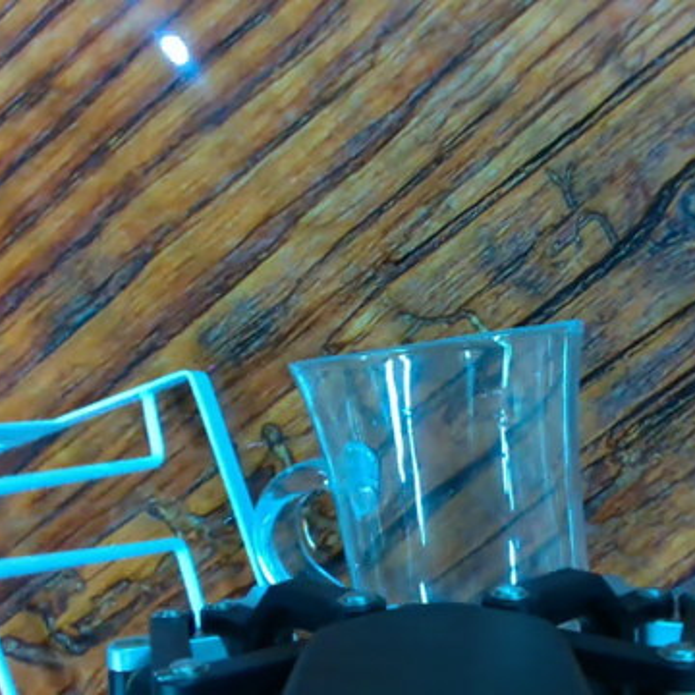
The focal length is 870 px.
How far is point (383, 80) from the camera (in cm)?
32.1
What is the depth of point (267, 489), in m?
0.317
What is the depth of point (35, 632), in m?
0.327
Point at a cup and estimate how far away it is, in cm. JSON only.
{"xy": [446, 472], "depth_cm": 27.1}
